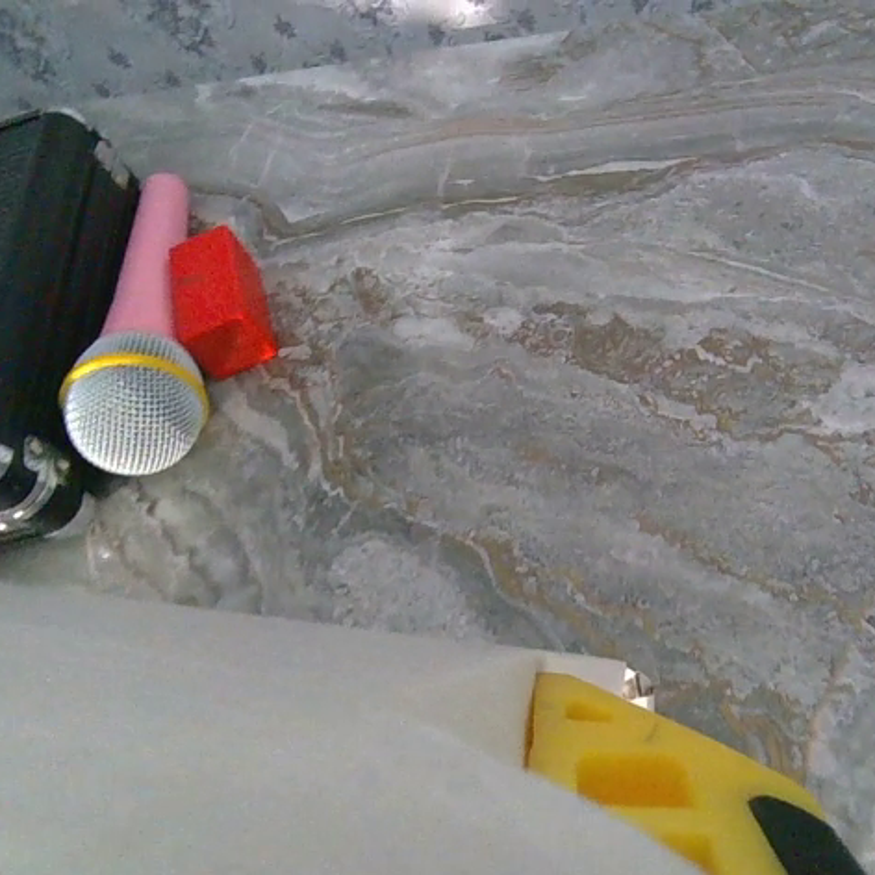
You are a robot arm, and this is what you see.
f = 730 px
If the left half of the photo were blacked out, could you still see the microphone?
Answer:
no
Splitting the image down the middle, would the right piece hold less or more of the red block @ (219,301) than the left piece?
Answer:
less
